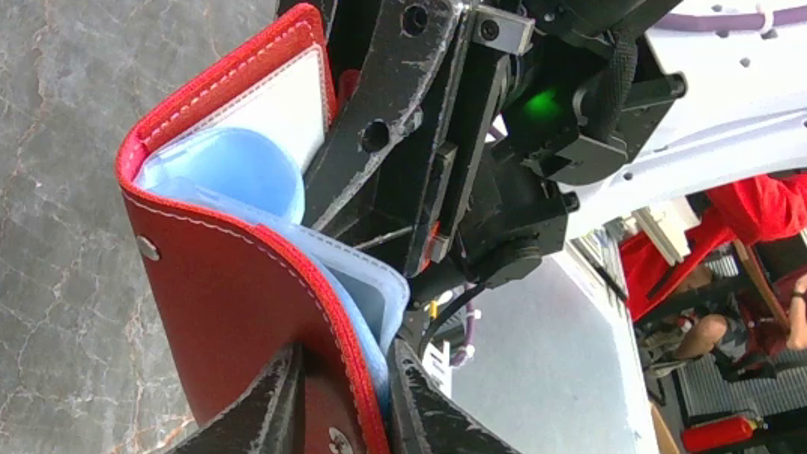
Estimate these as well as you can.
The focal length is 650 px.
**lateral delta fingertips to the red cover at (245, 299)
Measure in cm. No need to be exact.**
2 left

